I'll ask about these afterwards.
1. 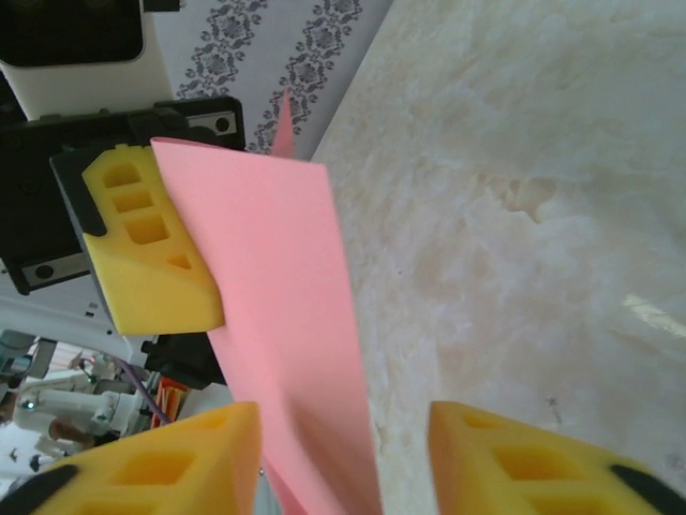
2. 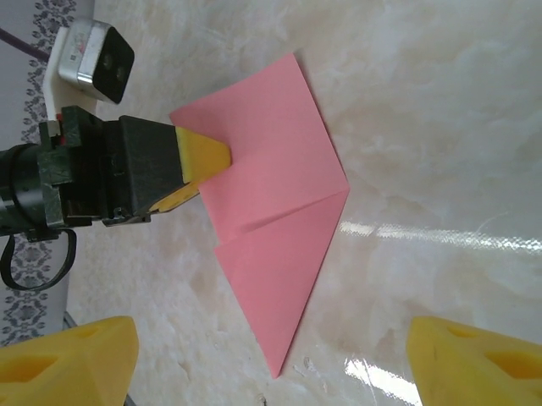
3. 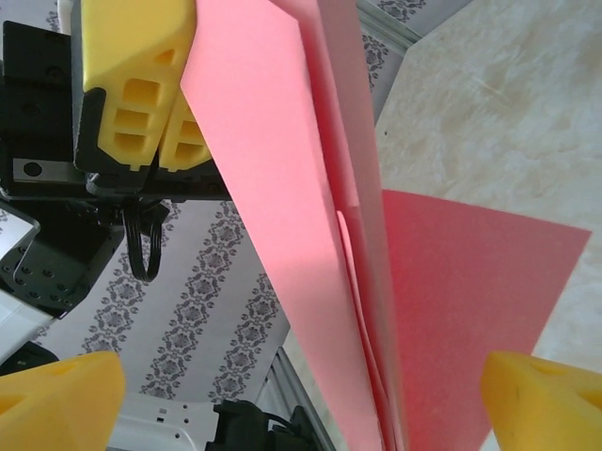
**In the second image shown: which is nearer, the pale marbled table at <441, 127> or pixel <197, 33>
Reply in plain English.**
It looks like the pale marbled table at <441, 127> is nearer.

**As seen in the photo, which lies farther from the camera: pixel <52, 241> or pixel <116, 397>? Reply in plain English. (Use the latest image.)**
Looks like pixel <52, 241>.

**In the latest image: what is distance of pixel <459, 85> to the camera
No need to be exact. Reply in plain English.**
Its depth is about 53 cm.

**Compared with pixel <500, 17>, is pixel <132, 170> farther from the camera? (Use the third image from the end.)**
No

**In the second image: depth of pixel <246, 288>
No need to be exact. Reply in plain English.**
Somewhere near 24 cm.

